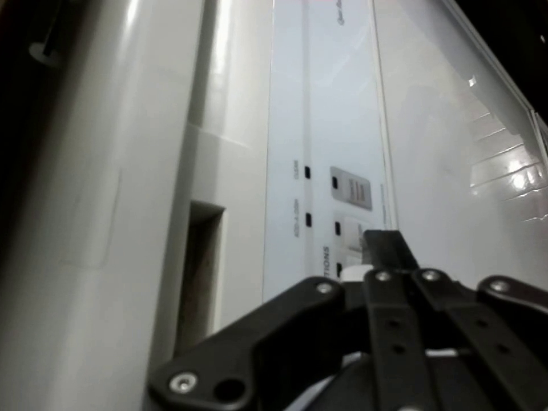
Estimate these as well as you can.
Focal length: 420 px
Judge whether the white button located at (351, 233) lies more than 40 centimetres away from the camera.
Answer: No.
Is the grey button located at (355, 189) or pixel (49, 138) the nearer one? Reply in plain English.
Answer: Pixel (49, 138), it seems.
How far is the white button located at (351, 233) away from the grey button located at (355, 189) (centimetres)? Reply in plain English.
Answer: It's about 2.4 centimetres.
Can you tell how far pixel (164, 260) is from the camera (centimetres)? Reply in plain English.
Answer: I'd say 11.1 centimetres.
